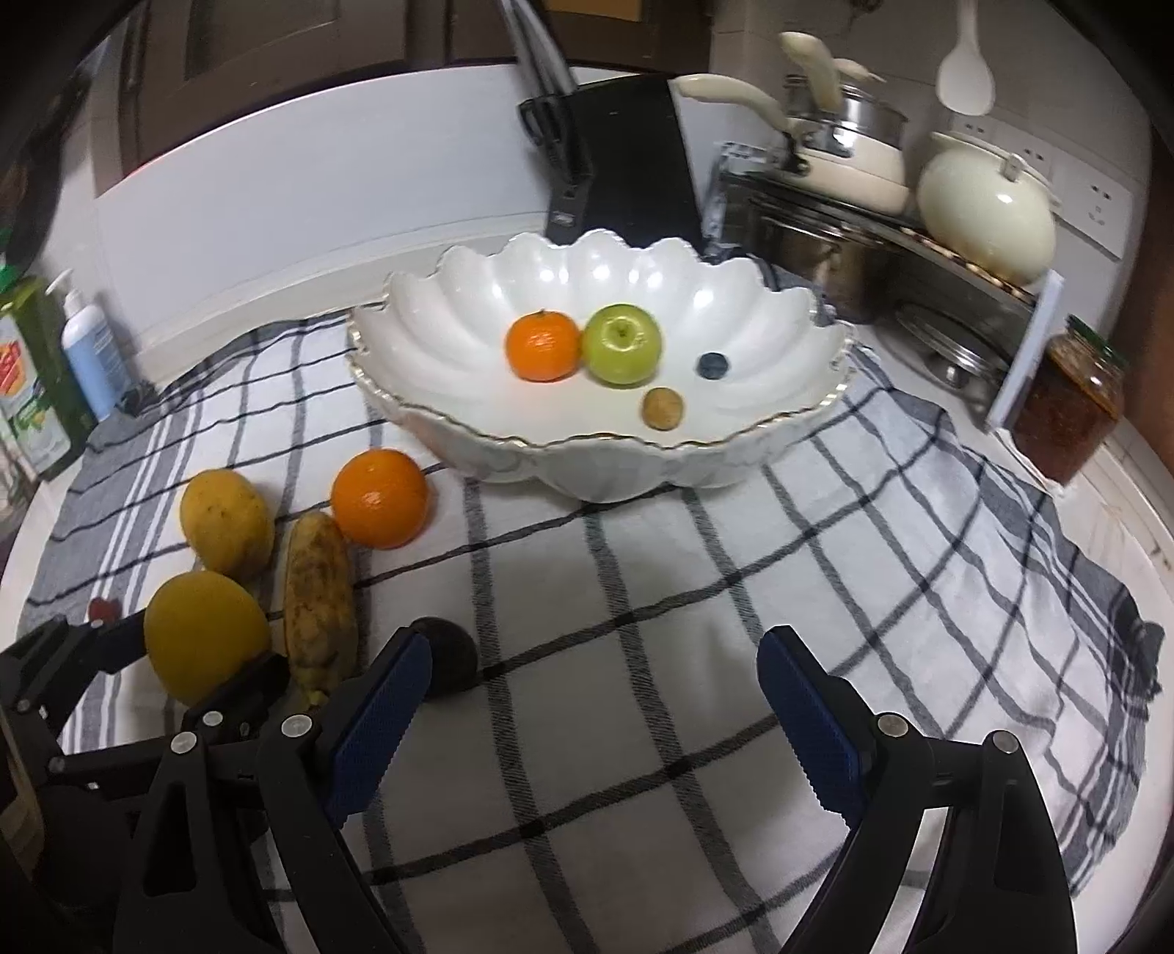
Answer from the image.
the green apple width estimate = 47 millimetres
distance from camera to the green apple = 246 millimetres
